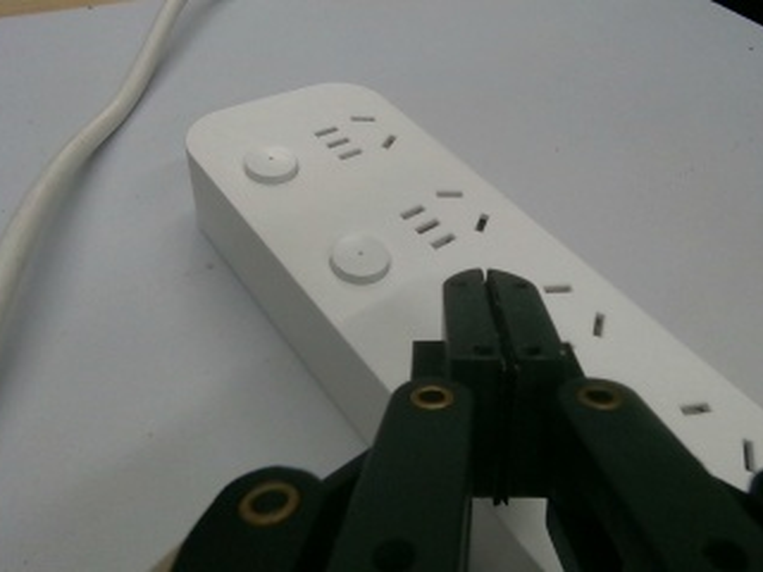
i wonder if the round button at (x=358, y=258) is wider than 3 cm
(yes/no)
no

